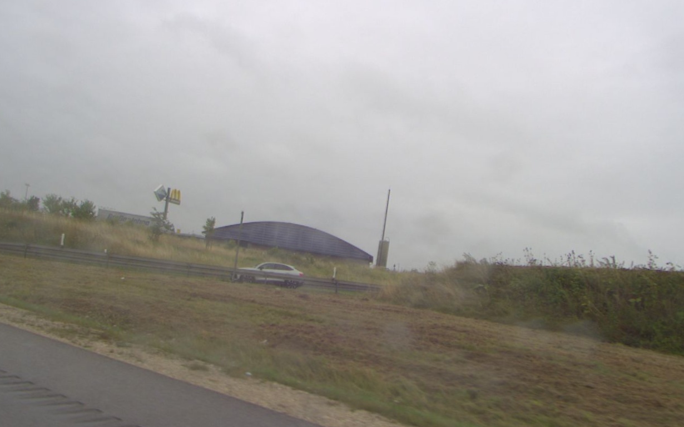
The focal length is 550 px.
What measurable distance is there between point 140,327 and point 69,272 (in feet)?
39.8

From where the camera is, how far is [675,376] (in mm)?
12030

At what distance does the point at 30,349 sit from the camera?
6.68 m

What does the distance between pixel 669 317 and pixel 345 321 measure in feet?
44.6

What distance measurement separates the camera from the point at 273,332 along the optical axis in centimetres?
1151

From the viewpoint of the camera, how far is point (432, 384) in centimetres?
870

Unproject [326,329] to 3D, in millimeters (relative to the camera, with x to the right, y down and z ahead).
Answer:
(-370, 2709, 13080)

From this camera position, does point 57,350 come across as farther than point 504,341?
No

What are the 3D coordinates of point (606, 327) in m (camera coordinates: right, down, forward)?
(9.99, 4.18, 20.58)

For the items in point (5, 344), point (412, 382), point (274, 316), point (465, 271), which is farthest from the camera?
point (465, 271)

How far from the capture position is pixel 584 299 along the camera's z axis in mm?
22473

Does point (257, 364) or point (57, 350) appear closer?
point (57, 350)

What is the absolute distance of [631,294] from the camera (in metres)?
22.2

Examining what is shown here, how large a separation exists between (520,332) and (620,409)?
36.7 feet

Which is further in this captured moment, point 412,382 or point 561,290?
point 561,290

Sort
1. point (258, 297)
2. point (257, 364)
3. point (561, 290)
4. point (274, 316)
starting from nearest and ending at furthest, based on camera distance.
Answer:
1. point (257, 364)
2. point (274, 316)
3. point (258, 297)
4. point (561, 290)

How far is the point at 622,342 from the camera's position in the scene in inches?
784

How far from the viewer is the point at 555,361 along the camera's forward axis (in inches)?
464

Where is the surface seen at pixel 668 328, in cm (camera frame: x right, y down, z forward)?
(1207, 414, 2021)

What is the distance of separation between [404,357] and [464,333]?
5.83m

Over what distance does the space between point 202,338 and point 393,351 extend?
3889 millimetres

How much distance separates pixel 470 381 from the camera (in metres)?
8.94

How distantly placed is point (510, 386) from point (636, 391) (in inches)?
81.9
